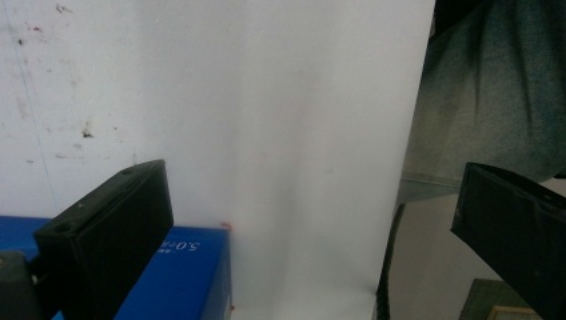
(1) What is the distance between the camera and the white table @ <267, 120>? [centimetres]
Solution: ~22.5 cm
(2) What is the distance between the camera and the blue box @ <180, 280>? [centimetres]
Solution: ~19.9 cm
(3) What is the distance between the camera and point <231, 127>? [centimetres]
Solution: ~22.7 cm
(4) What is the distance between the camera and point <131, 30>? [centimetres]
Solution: ~20.4 cm
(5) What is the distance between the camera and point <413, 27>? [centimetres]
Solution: ~20.2 cm
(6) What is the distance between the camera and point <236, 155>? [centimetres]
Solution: ~23.5 cm
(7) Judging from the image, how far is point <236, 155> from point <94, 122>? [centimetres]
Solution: ~11.5 cm
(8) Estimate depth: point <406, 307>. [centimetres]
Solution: ~109.8 cm
